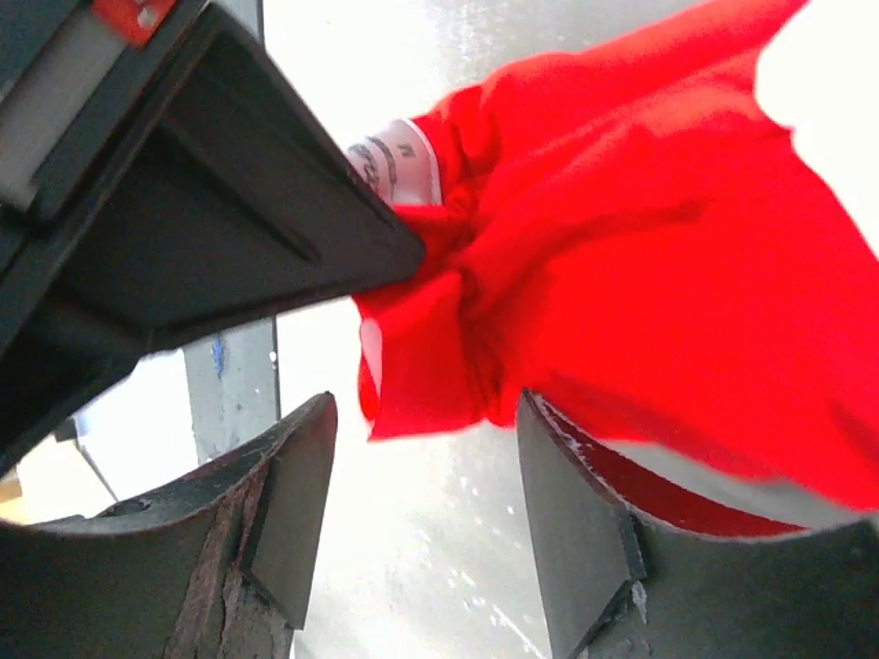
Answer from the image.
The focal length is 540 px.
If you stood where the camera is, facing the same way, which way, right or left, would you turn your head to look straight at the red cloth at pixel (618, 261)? right
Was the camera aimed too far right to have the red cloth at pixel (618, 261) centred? no
